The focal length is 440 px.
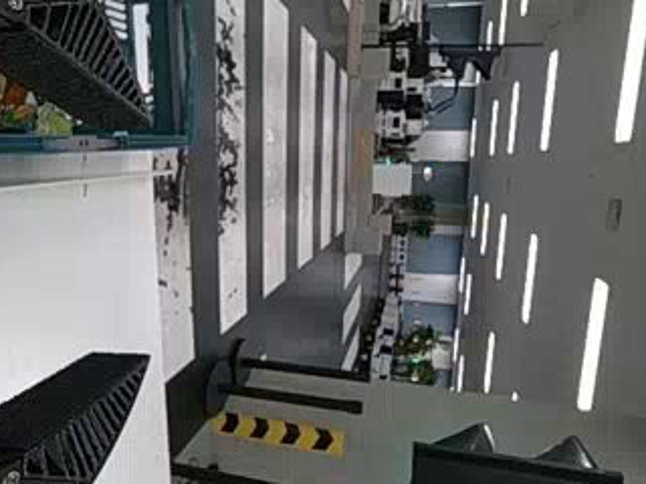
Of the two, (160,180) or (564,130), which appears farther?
(564,130)

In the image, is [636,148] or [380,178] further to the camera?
[380,178]

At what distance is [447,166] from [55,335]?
552.17 inches

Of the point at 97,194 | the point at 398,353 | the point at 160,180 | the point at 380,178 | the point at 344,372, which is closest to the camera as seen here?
the point at 97,194

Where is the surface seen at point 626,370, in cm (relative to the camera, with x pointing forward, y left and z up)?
(327.7, -222.9, -94.4)

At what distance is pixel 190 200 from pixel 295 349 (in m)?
2.557

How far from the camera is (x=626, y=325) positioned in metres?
3.347

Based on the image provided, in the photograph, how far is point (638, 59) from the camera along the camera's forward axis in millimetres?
3406

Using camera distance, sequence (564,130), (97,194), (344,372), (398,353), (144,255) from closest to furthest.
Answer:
(97,194) < (144,255) < (344,372) < (564,130) < (398,353)

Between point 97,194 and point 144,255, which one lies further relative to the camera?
point 144,255

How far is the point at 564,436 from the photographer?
101.28 inches

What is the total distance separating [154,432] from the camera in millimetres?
694

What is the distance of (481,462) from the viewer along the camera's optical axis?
1.623 m

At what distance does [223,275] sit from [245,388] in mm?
679

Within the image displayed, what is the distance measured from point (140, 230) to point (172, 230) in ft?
4.927

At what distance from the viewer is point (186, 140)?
1.431 feet

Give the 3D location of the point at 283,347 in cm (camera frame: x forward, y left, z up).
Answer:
(396.2, 36.0, -96.2)

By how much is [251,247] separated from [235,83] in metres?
1.082

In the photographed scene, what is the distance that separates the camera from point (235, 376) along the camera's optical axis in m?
2.854

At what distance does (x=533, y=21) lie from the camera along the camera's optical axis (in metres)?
6.940

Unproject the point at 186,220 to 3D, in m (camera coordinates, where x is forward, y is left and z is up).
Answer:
(2.176, 0.686, 0.106)

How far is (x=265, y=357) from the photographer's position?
11.422ft

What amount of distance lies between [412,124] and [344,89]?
4035 millimetres
